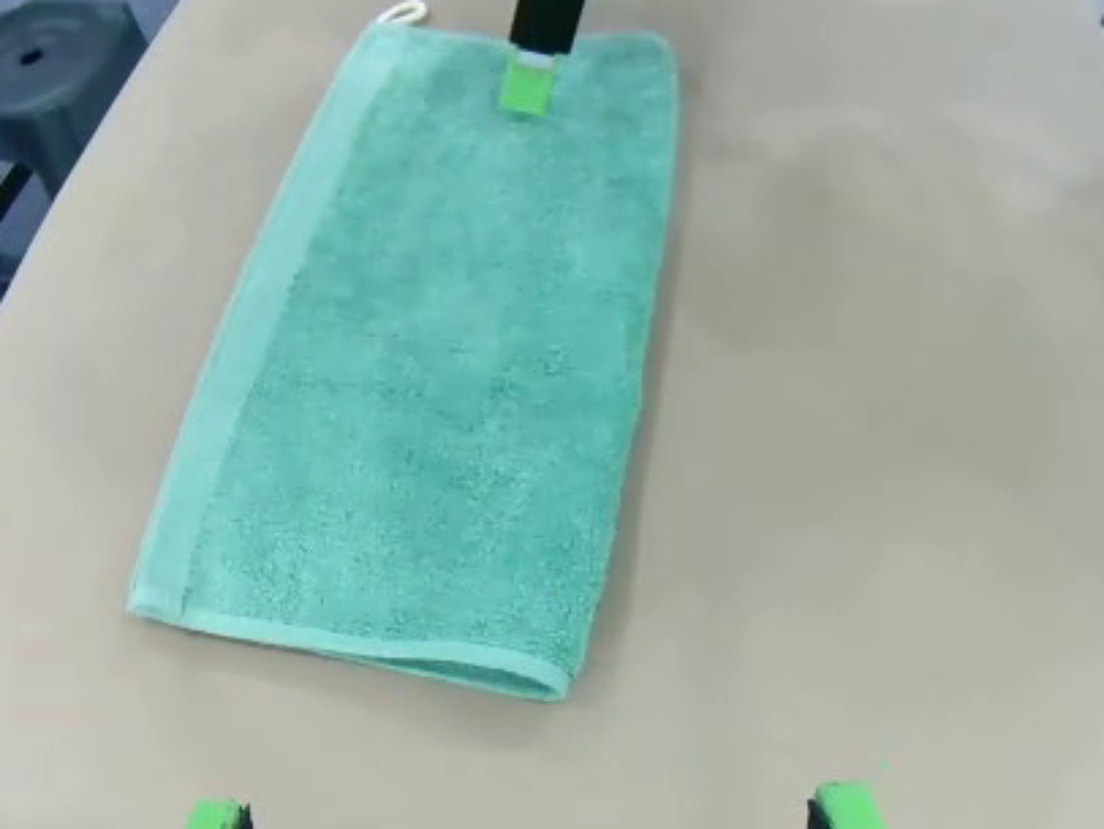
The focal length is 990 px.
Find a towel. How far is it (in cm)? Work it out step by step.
Location: (428, 398)
Edges: (234, 295), (642, 377)
Apparent size = sqrt((642 - 234)^2 + (377 - 295)^2) = 416 px
Real size ≈ 17.9 cm
Distance = focal length * real size / apparent size = 990 * 17.9 / 416 = 42.6 cm
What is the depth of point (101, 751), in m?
0.33
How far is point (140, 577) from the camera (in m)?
0.35
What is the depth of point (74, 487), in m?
0.37
